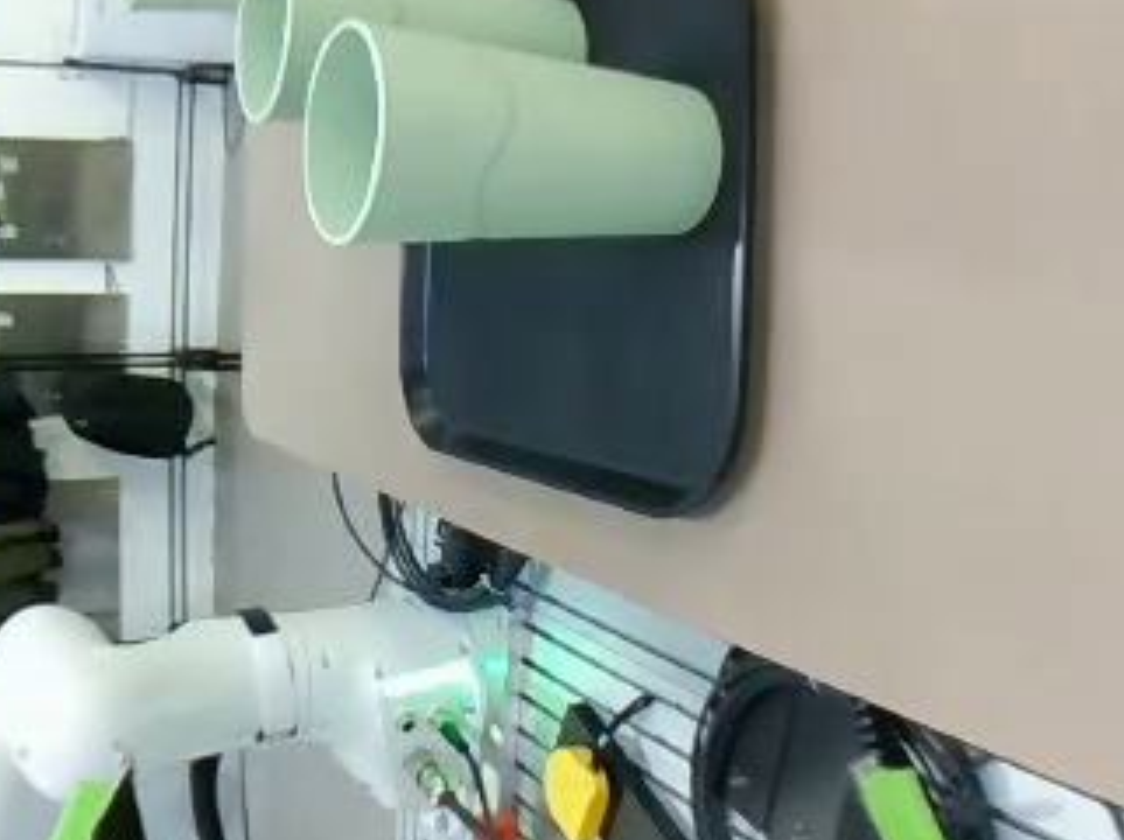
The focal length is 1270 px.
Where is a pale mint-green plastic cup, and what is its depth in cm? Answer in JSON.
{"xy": [442, 138], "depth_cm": 44.9}
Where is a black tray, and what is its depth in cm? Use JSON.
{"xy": [583, 365], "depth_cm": 62.4}
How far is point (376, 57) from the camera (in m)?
0.44
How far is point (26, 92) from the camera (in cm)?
407.9
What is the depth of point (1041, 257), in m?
0.37
